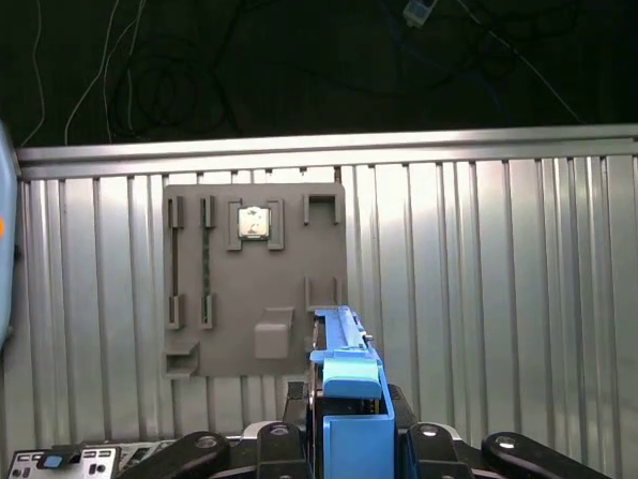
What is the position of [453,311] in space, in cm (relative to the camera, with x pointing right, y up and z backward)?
(15.8, -8.4, -49.6)

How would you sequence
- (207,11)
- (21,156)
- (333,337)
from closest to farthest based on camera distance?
1. (333,337)
2. (21,156)
3. (207,11)

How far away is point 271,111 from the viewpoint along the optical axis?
132.8 cm

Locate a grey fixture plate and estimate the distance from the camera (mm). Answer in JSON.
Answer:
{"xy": [253, 280], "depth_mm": 481}

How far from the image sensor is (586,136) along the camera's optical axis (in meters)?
0.501

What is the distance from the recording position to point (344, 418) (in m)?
0.121

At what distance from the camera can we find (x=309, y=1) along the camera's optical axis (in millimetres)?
1323

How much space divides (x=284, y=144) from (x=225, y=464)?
42.6 centimetres

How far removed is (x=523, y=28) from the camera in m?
1.342

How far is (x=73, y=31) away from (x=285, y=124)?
2.411 ft

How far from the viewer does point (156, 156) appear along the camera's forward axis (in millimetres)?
494

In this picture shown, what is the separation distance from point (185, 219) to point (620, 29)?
157.3 centimetres

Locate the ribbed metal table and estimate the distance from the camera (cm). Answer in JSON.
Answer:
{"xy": [494, 286], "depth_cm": 49.8}

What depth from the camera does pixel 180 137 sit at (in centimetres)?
132.6

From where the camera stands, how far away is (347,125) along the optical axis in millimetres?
1334

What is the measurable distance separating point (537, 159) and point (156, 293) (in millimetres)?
476

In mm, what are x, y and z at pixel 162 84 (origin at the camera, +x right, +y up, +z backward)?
(-493, 489, -1325)

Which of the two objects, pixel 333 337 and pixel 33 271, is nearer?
pixel 333 337

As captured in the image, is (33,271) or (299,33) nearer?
(33,271)
